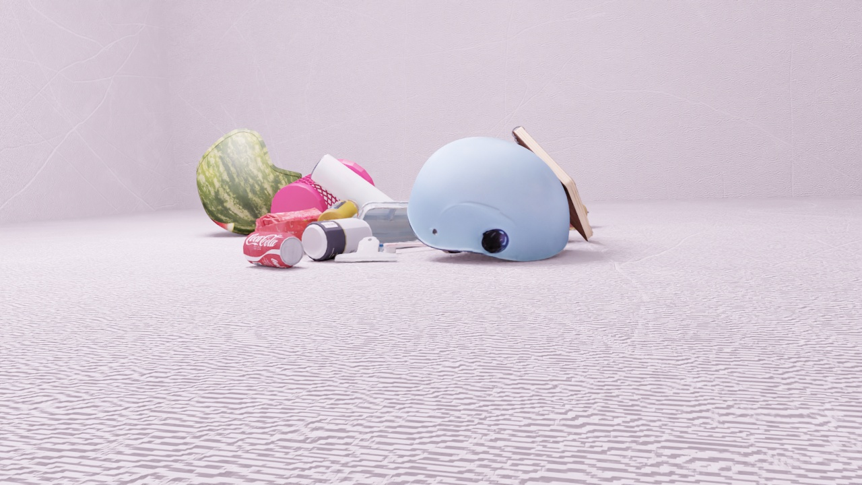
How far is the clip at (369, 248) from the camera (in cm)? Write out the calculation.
Edge pixels: (334, 258), (397, 257)
Physical size ~ 10.0 cm
Apparent size = sqrt((397 - 334)**2 + (258 - 257)**2) = 63 px
Focal length ~ 620 px
Distance from the camera = focal length * physical size / apparent size = 620 * 10.0 / 63 = 98.4 cm
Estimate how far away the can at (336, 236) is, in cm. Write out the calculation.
Edge pixels: (301, 241), (372, 234)
Physical size ~ 12.0 cm
Apparent size = sqrt((372 - 301)**2 + (241 - 234)**2) = 71 px
Distance from the camera = focal length * physical size / apparent size = 620 * 12.0 / 71 = 104.8 cm
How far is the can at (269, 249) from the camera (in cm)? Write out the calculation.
Edge pixels: (242, 248), (304, 253)
Physical size ~ 9.5 cm
Apparent size = sqrt((304 - 242)**2 + (253 - 248)**2) = 62 px
Distance from the camera = focal length * physical size / apparent size = 620 * 9.5 / 62 = 95.0 cm
